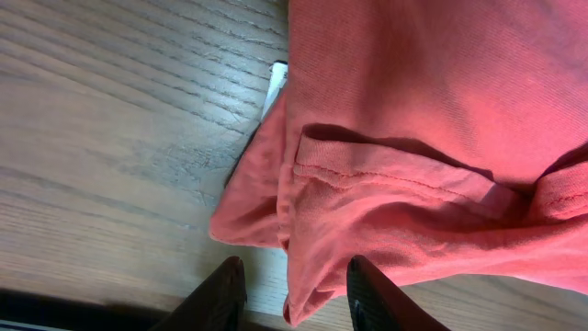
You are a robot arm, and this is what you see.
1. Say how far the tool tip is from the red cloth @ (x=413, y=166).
The red cloth is located 8.3 centimeters from the end effector's fingertips.
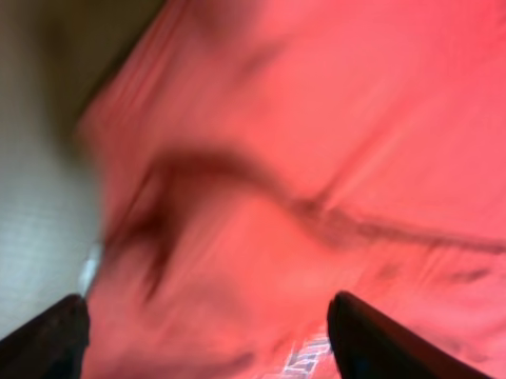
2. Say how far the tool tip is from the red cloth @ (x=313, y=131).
The red cloth is located 16.4 centimeters from the end effector's fingertips.
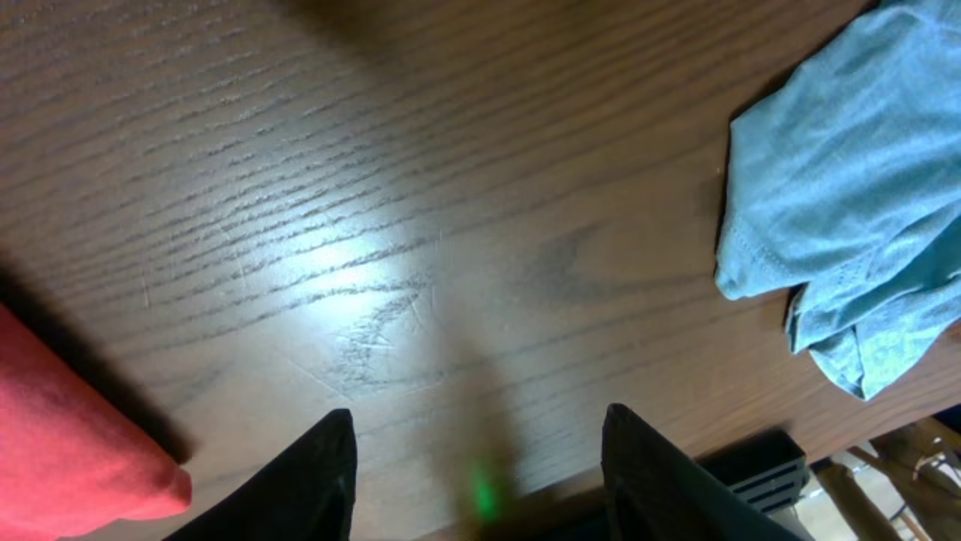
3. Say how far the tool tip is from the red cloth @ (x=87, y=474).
The red cloth is located 16.5 centimeters from the end effector's fingertips.
